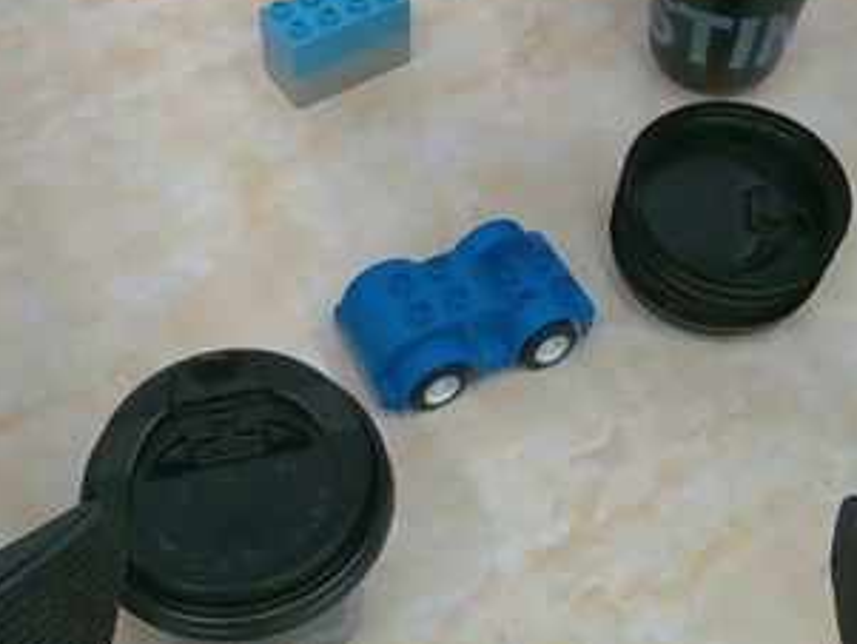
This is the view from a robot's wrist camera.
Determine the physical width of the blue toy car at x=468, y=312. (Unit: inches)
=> About 1.9in.
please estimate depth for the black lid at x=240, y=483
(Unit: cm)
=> It's 35.0cm away.
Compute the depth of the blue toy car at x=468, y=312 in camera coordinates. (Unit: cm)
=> That's 47.1cm.
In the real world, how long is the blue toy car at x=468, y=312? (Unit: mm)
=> 94mm or so.
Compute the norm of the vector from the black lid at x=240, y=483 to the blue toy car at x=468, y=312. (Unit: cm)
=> Somewhere around 14.7cm.
